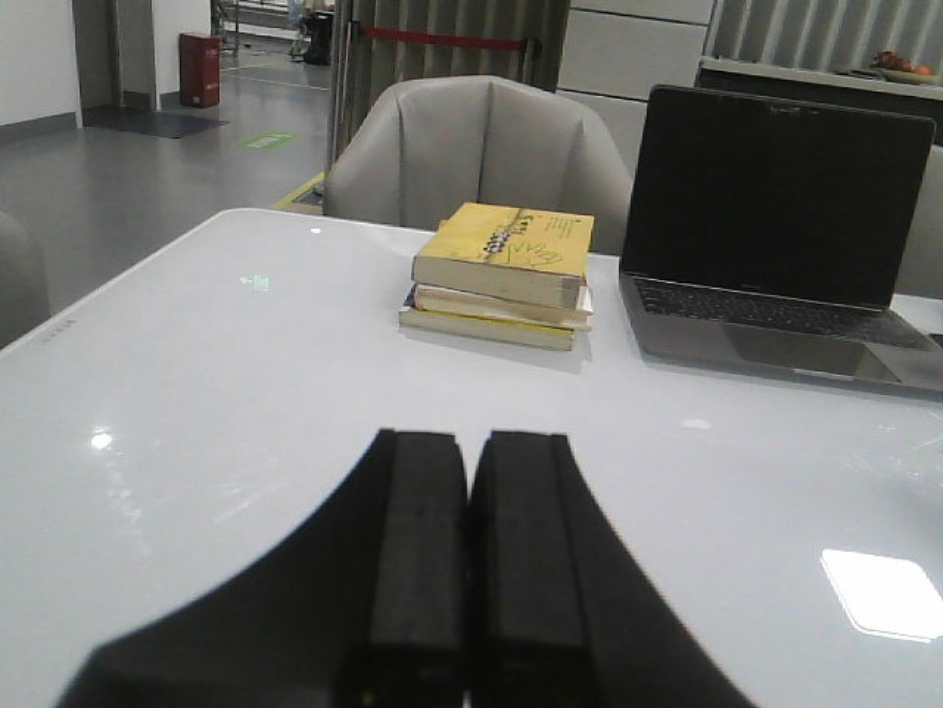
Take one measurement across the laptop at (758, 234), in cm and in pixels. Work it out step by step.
True size ≈ 29.5 cm
Endpoints: (630, 218), (902, 253)
Size in the image = √((902 − 630)² + (253 − 218)²) = 274 px
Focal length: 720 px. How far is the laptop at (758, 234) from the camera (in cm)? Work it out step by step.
Depth = focal length × true size ÷ size in the image = 720 × 29.5 ÷ 274 = 77.5 cm
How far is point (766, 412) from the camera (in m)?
0.561
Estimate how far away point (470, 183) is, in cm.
116.7
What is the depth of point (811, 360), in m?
0.642
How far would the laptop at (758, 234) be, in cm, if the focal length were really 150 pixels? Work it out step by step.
Depth = focal length × true size ÷ size in the image = 150 × 29.5 ÷ 274 = 16.1 cm
